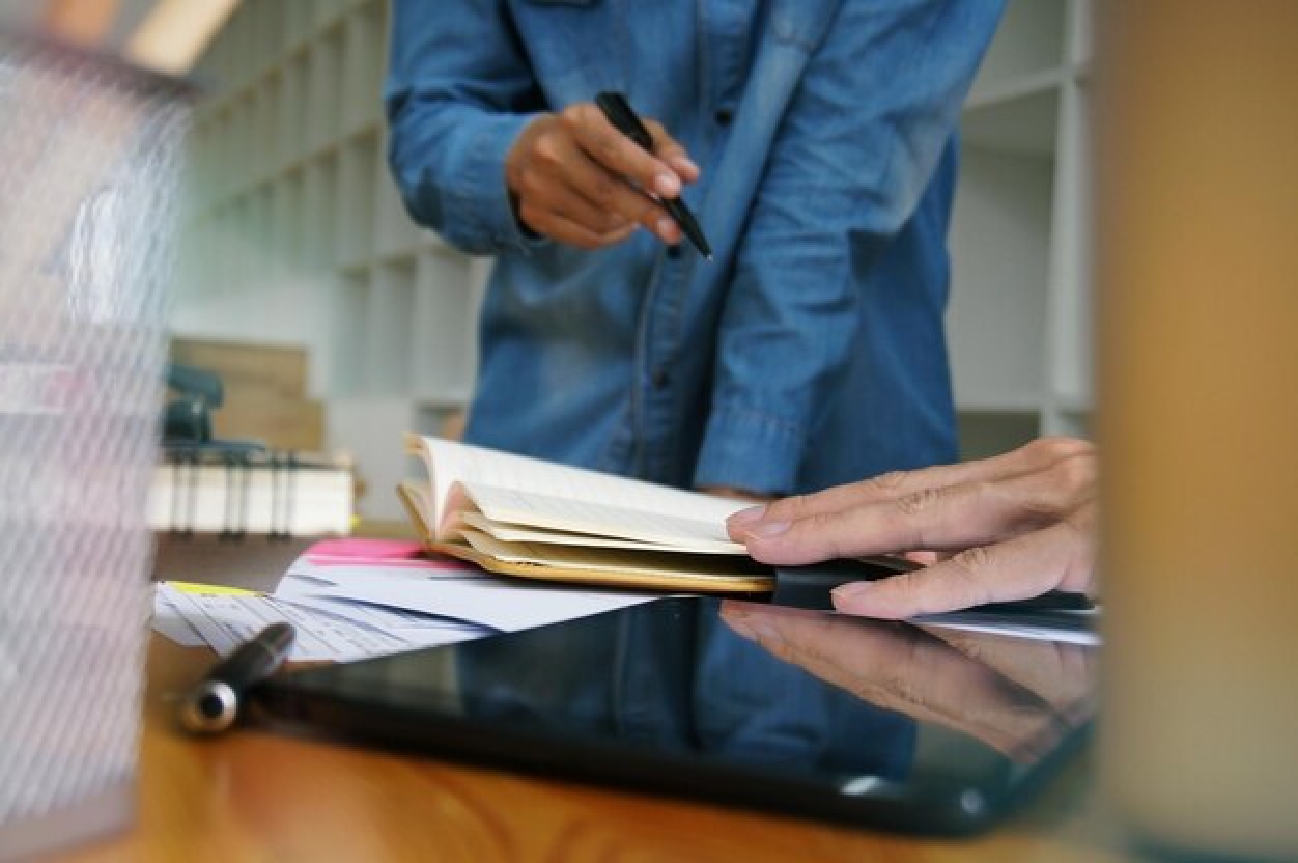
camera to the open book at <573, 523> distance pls ~75.6 centimetres
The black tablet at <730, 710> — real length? ~24.4 centimetres
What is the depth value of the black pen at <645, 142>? ~102.0 centimetres
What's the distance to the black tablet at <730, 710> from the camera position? ~56.1 centimetres
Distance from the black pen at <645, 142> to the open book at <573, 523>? ~32.8 centimetres
